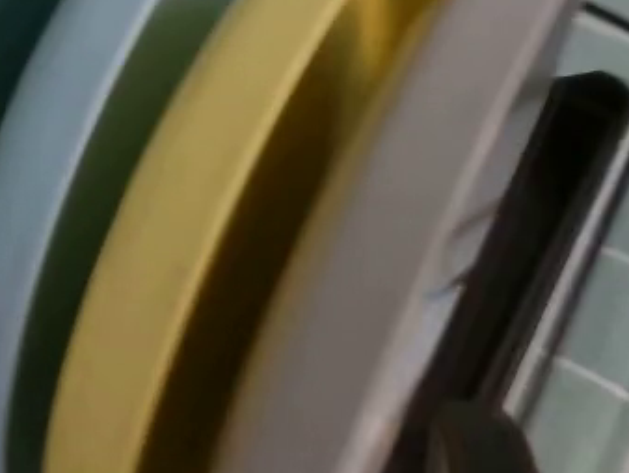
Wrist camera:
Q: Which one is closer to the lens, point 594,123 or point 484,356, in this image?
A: Point 484,356.
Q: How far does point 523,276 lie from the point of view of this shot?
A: 39.1 centimeters.
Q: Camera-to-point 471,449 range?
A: 10.2 centimeters.
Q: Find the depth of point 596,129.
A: 43.2 centimeters.
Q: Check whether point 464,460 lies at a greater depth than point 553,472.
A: No.
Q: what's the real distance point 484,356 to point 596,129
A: 11.1 centimeters.
